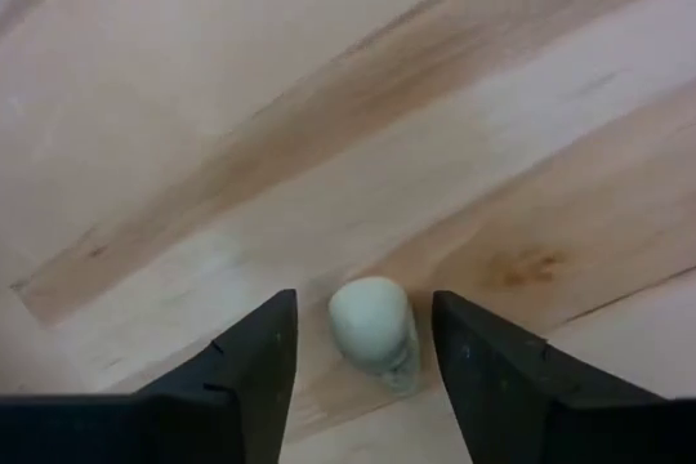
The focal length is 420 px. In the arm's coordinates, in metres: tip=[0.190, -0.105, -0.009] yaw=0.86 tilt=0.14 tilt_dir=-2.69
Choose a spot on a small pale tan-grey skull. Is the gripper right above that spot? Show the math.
Small pale tan-grey skull: at (375, 326)
Where the gripper would land: (367, 308)
Gap right in the image: about 0.002 m
Gap up in the image: about -0.001 m
Image right, in the arm's axes = (cos(yaw), sin(yaw)) = (cos(0.86), sin(0.86)) = (0.652, 0.758)
Image up, in the arm's axes = (-sin(yaw), cos(yaw)) = (-0.758, 0.652)
Move = gap right * image right + gap up * image up = 0.002 * (0.652, 0.758) + (-0.001) * (-0.758, 0.652) = (0.002, 0.001) m
New position = tip + move = (0.190, -0.105) + (0.002, 0.001) = (0.192, -0.104) m
Distance to move = sqrt(0.002^2 + 0.001^2) = 0.002 m
Lined up (within 0.02 m)? 0.002 < 0.02, so yes
